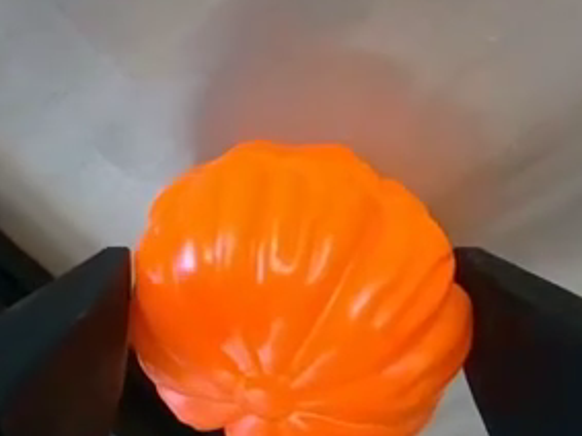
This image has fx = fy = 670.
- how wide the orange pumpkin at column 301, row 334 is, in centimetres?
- 4.5 centimetres
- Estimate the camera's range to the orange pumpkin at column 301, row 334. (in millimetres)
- 83 millimetres
